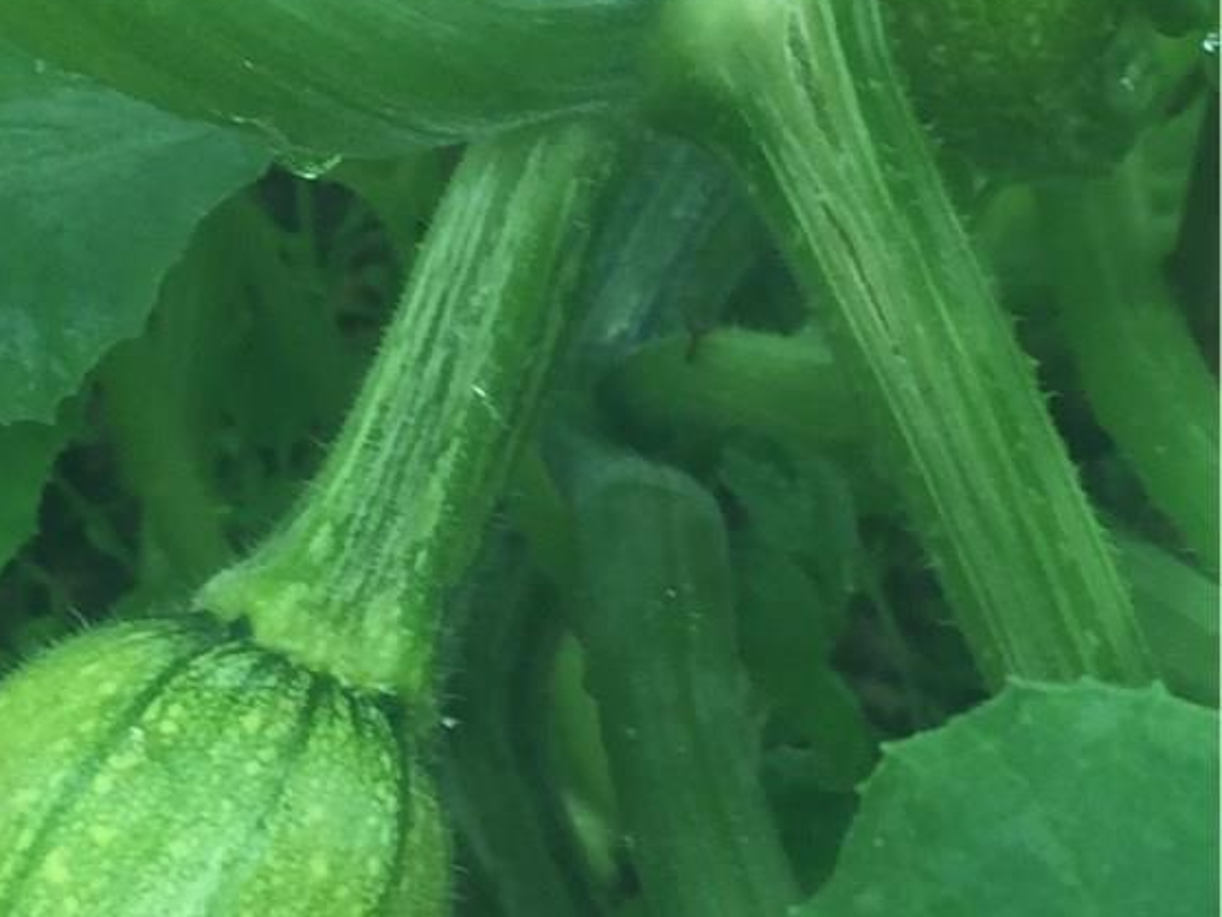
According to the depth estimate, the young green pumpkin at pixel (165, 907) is 33 centimetres from the camera.
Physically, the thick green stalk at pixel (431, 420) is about 5 centimetres in length.
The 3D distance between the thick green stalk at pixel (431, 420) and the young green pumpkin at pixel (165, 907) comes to 5 centimetres.
